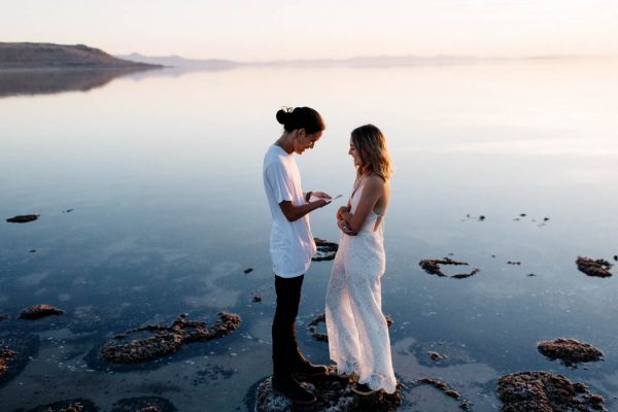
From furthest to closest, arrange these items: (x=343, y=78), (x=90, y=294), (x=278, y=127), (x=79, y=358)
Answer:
(x=343, y=78) → (x=278, y=127) → (x=90, y=294) → (x=79, y=358)

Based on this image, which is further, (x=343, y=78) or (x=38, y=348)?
(x=343, y=78)

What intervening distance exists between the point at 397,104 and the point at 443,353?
101 ft

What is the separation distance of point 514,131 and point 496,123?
2.83 metres

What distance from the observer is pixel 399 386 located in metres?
5.57

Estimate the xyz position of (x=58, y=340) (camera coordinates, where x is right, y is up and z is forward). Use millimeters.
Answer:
(-3108, -1666, 6551)

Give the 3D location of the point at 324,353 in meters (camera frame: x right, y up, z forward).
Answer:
(0.19, -1.75, 6.25)

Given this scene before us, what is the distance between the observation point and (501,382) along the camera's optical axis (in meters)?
5.63

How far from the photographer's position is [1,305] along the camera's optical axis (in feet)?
24.5

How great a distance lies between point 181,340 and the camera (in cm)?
647

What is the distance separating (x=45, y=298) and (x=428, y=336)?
17.9 feet

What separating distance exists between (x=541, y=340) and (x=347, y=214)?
3378 mm

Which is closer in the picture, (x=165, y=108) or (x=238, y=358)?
(x=238, y=358)

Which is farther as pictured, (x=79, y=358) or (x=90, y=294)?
(x=90, y=294)

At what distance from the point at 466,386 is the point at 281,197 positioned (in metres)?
2.94

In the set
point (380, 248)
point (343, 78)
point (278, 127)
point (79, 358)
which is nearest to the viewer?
point (380, 248)

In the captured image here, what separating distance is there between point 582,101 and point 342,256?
38.5 meters

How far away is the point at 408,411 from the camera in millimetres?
5176

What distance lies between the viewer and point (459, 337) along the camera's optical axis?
659 cm

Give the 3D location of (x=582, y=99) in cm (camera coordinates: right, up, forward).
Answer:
(2031, 792, 3925)

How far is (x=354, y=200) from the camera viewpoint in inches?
192

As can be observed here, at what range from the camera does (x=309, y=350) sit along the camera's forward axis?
631cm

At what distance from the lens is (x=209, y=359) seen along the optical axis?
6.12 m
